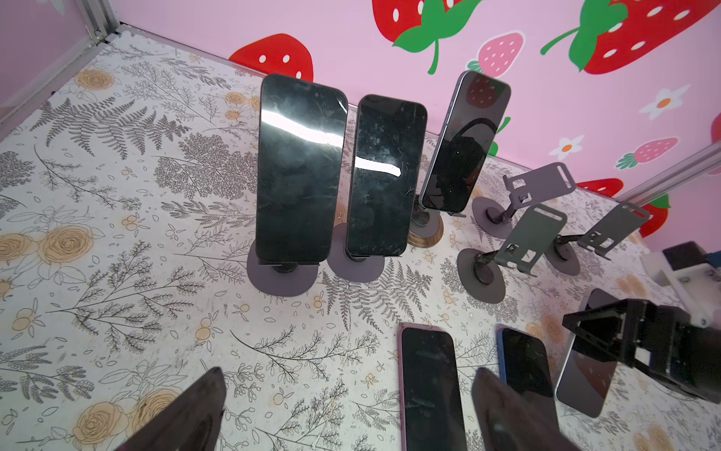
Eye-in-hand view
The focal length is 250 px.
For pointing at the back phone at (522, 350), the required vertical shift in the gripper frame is down.
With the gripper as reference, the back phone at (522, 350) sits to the right.
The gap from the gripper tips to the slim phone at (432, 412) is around 23.0 cm.
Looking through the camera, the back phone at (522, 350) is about 33.6 cm away.
